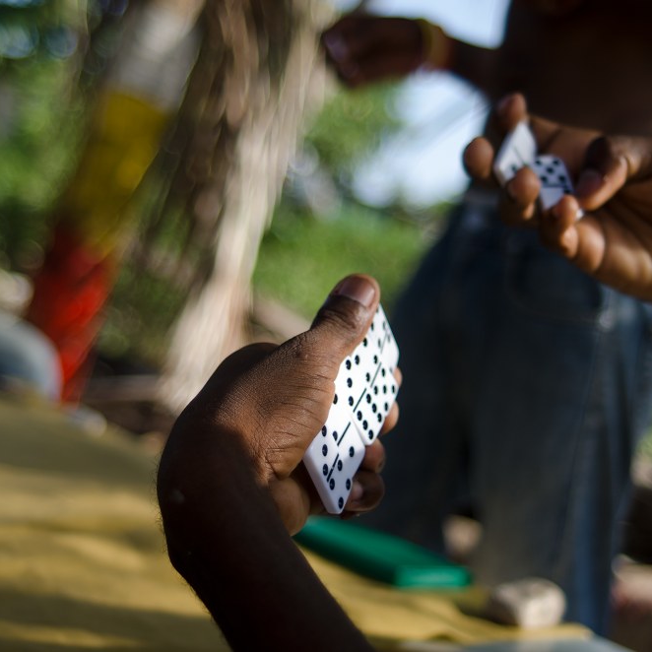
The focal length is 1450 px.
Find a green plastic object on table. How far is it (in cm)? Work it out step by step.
Position in the image: (379, 555)
Endpoints: (296, 534), (468, 583)
Size in the image = √((468 − 296)² + (583 − 534)²) = 179 px
True size ≈ 13.0 cm
Depth = focal length × true size ÷ size in the image = 1450 × 13.0 ÷ 179 = 105.3 cm
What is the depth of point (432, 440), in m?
1.267
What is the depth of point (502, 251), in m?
1.190
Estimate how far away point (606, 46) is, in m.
1.113
